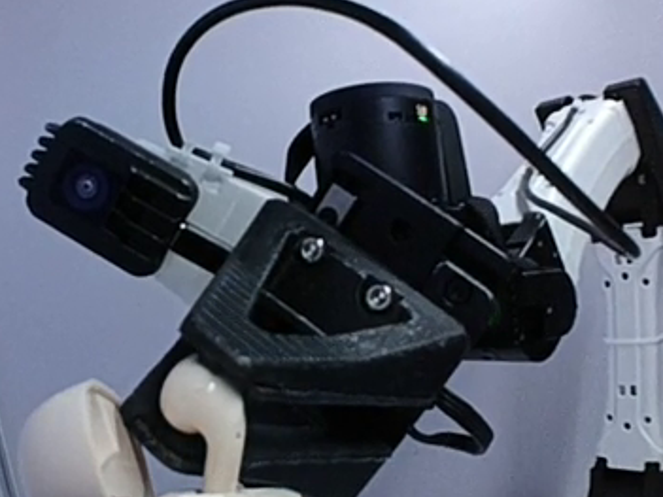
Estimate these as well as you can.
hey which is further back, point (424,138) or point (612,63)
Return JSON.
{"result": "point (612,63)"}
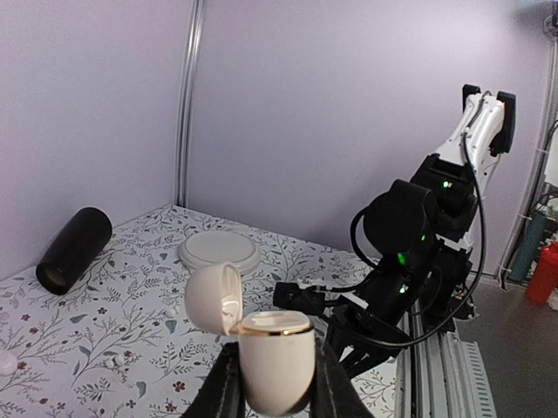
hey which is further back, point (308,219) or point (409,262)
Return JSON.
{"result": "point (308,219)"}
